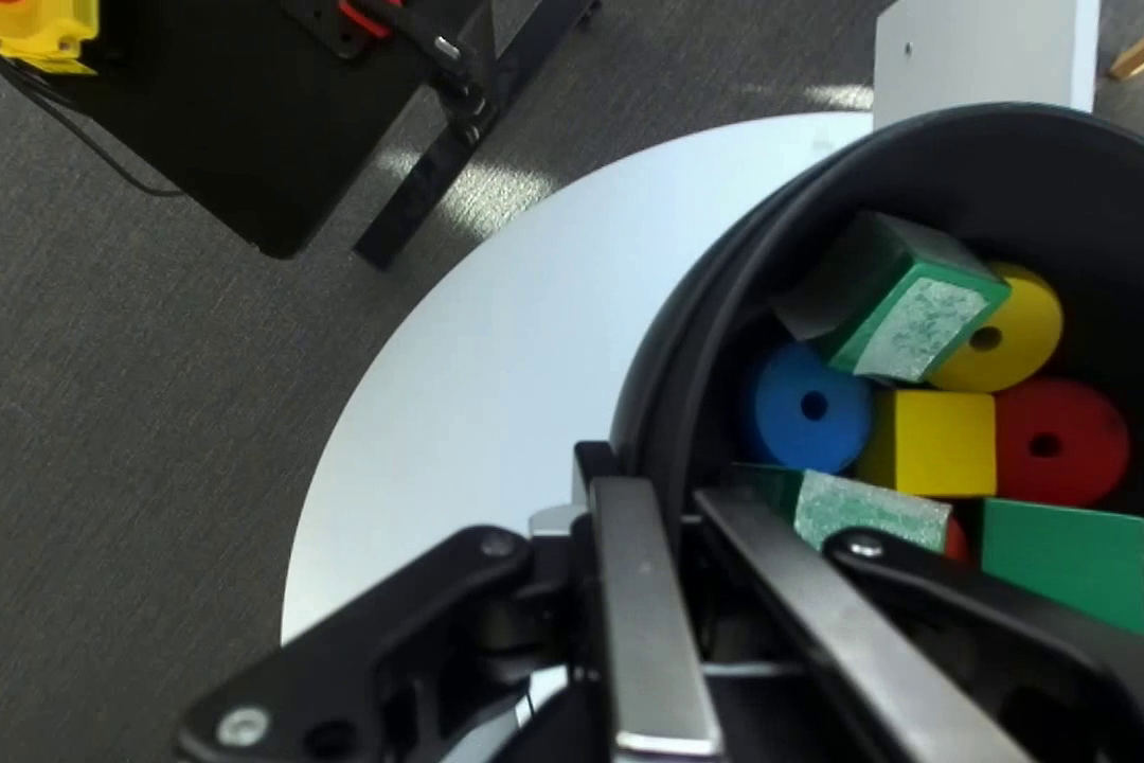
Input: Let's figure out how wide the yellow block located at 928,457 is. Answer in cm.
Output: about 2.8 centimeters
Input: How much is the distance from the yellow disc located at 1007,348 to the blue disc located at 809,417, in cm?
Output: about 4.8 centimeters
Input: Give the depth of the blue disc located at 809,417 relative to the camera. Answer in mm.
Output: about 191 millimeters
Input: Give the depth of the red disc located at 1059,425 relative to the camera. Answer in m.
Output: about 0.188 meters
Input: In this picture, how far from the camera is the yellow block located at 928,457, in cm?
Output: about 18.1 centimeters
